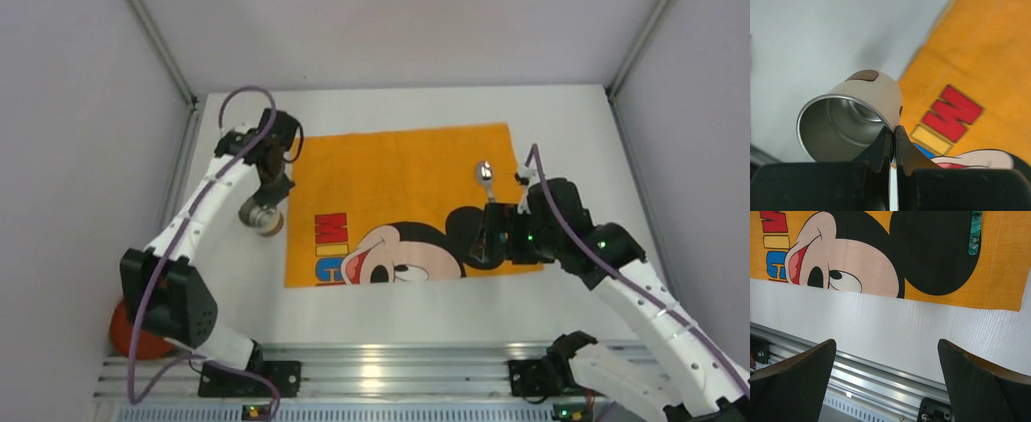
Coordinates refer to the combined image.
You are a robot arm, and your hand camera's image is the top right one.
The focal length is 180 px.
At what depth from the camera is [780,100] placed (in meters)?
0.304

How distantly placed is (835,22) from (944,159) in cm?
28.2

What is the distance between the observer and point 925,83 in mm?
279

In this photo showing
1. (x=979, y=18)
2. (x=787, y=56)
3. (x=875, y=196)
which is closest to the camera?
(x=875, y=196)

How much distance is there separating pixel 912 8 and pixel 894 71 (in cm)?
8.9

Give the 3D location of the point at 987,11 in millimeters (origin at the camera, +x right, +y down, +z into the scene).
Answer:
(129, -125, 241)

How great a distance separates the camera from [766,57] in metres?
0.282

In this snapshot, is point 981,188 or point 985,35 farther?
point 985,35

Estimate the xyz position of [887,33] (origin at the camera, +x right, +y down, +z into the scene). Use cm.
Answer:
(-0.5, -10.2, 26.0)

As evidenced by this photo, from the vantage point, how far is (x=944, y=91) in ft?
0.922

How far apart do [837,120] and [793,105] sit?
6.73 inches

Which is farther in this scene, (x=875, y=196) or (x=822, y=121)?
(x=822, y=121)

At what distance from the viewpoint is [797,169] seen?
3.4 centimetres

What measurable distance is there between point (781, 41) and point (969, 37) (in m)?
0.273

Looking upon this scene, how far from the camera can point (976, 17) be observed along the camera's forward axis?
244 millimetres

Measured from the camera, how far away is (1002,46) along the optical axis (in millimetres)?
254

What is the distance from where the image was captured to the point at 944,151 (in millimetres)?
316
